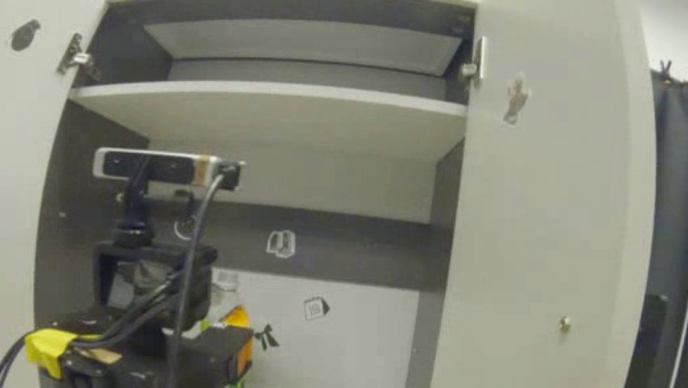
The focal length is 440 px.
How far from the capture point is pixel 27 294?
374 mm

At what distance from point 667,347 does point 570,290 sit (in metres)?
1.041

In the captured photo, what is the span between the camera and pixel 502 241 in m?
0.288

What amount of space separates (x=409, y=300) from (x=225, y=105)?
41.8cm

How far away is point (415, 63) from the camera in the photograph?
68.1 centimetres

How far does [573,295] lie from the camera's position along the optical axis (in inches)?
6.88

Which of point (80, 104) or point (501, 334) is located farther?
point (80, 104)

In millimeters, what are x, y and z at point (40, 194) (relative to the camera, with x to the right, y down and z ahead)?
(-351, -25, 403)

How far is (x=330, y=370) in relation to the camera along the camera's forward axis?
609 mm

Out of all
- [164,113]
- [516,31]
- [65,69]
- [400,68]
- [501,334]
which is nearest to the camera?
[501,334]

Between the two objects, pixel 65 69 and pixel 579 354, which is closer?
pixel 579 354

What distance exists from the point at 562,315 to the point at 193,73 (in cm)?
73.0

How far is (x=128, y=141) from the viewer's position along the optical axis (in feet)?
1.976

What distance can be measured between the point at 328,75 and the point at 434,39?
0.673 feet

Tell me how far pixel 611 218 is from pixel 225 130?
1.803ft

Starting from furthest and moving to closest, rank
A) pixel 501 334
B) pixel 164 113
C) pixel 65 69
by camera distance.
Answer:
pixel 164 113 → pixel 65 69 → pixel 501 334

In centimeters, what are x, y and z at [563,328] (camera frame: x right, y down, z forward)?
(10.6, 6.9, 17.3)

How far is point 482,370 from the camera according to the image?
0.873 feet

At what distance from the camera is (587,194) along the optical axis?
7.13 inches

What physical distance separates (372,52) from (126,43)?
38.0 cm

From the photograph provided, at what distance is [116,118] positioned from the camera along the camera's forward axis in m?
0.544

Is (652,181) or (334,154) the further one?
(334,154)

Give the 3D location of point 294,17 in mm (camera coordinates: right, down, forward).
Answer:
(-74, -292, 561)
